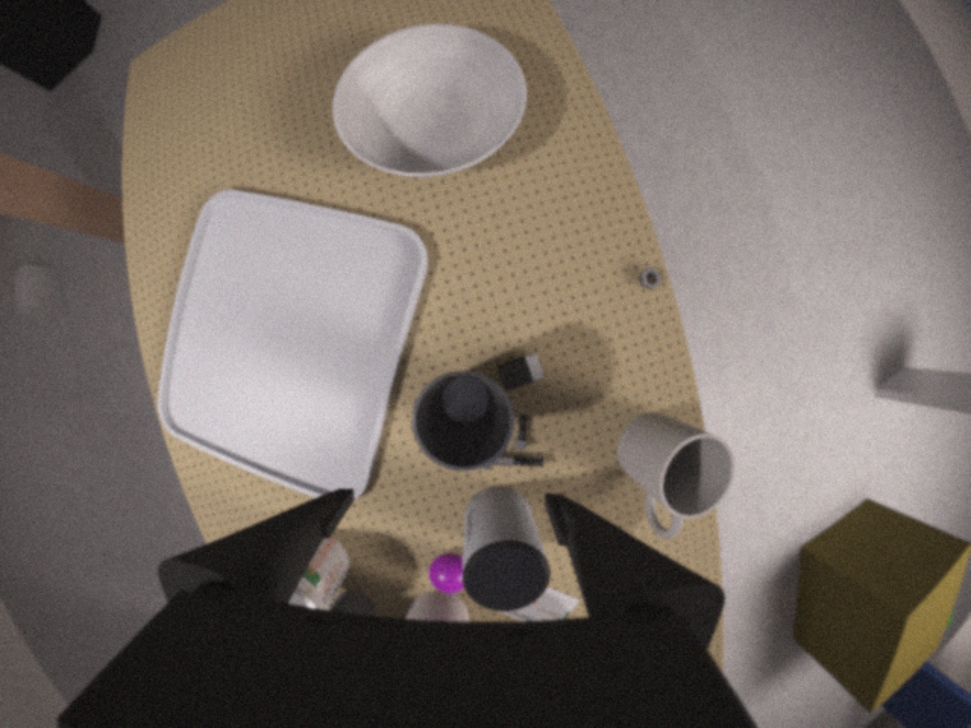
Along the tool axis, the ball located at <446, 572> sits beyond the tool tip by 200 millimetres.
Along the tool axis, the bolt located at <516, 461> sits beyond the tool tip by 232 millimetres.
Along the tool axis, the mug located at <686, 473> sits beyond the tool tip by 210 millimetres.
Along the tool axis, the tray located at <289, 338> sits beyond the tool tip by 246 millimetres.
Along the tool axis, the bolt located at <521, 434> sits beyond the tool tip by 237 millimetres.
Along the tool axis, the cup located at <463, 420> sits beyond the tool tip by 243 millimetres.
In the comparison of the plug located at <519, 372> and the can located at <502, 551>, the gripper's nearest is the can.
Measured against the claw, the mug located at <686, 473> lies right.
